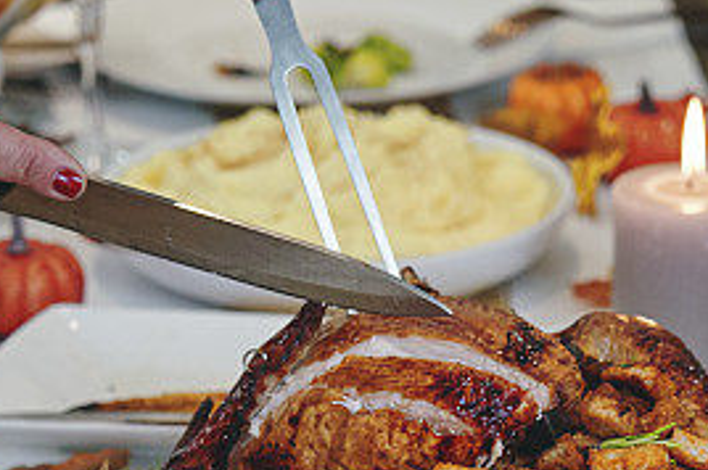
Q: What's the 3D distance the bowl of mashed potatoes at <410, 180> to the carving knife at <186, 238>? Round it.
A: About 46cm
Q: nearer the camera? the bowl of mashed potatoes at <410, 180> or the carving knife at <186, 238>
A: The carving knife
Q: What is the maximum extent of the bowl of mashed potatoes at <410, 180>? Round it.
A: About 26cm
